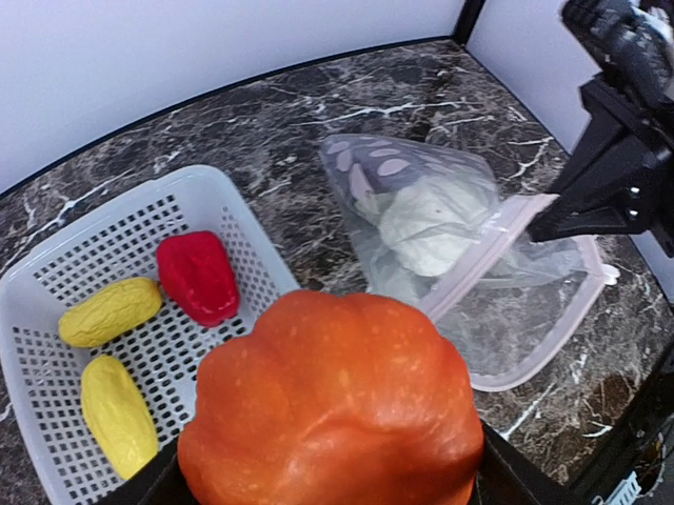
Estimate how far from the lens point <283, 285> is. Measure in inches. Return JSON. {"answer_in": 10.8}
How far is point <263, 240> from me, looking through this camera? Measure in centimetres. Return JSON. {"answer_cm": 28.6}
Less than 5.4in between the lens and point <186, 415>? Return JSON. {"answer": false}
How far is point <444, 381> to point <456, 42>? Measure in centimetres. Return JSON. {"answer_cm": 76.3}
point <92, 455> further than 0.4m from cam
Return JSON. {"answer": false}
